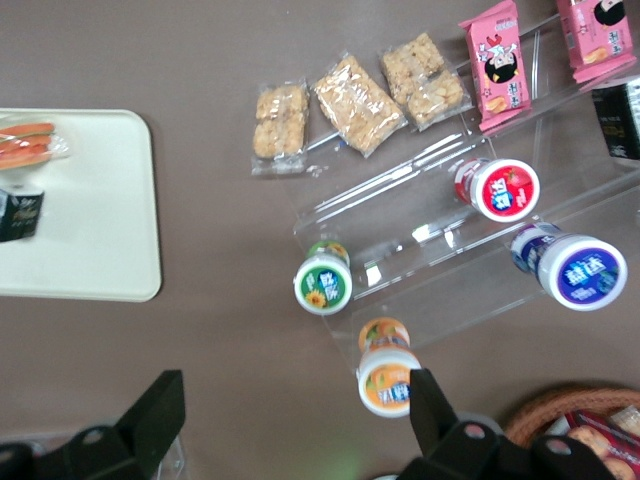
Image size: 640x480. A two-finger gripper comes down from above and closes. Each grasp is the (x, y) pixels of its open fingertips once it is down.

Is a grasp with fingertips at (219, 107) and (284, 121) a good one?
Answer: No

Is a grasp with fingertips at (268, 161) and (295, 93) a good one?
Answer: No

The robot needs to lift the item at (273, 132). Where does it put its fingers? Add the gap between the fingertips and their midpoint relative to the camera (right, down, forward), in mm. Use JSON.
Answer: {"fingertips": [[249, 127], [316, 127]], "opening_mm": 86, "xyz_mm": [-53, -142, 485]}

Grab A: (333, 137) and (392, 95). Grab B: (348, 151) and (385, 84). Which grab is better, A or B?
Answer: B

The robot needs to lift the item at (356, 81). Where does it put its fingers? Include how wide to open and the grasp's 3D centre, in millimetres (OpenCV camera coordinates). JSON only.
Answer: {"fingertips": [[341, 146], [381, 82]], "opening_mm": 90, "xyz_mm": [45, -154, 473]}

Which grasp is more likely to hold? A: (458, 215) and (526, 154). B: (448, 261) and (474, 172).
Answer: A

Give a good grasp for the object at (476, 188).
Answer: [[482, 226], [507, 148]]

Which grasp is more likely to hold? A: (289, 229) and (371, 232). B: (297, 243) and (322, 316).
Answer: B

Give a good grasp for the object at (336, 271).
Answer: [[289, 268], [361, 285]]

